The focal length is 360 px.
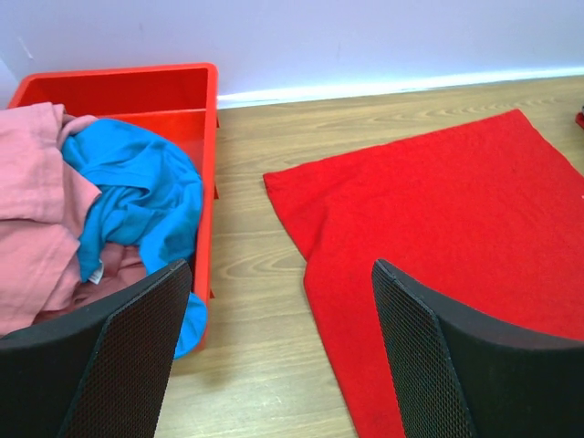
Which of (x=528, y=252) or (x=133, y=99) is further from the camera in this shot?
(x=133, y=99)

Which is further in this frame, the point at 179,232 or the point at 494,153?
the point at 494,153

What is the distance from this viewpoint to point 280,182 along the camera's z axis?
51.4 cm

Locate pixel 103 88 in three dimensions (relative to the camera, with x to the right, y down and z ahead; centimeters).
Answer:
(-30.0, -21.1, 55.6)

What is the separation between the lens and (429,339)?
0.090 meters

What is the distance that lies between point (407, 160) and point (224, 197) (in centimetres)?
27.8

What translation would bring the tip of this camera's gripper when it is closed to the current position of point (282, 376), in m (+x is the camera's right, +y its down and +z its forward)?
(-0.006, 0.142, 0.224)

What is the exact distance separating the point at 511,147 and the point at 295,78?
14.65 inches

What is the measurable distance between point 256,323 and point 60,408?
344 millimetres

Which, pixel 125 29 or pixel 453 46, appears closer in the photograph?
pixel 125 29

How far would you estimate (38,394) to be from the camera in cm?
6.3

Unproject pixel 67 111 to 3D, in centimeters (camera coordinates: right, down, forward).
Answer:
(-37.0, -18.2, 57.5)

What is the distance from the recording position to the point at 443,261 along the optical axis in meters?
0.444

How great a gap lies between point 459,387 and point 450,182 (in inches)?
19.34

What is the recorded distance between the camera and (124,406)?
9.4 centimetres

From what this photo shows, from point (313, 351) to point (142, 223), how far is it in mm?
229

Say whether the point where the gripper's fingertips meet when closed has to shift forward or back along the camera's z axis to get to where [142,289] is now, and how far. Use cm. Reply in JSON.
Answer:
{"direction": "back", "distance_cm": 4.0}

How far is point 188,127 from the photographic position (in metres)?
0.580

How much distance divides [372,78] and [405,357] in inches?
24.65

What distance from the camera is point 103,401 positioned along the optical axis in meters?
0.084

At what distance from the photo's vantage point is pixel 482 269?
43.8 cm

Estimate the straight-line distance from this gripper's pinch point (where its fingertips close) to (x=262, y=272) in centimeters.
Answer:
29.5

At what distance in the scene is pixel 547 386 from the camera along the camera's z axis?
0.165 ft

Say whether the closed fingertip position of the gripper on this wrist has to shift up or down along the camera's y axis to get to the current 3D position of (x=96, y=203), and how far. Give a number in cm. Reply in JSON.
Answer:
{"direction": "up", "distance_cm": 3.9}

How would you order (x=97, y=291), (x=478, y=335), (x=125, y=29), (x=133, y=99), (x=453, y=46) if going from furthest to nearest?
(x=453, y=46) > (x=133, y=99) > (x=125, y=29) > (x=97, y=291) > (x=478, y=335)

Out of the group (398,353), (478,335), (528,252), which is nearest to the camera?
(478,335)

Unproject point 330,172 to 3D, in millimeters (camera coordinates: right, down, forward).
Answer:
(53, -74, 526)
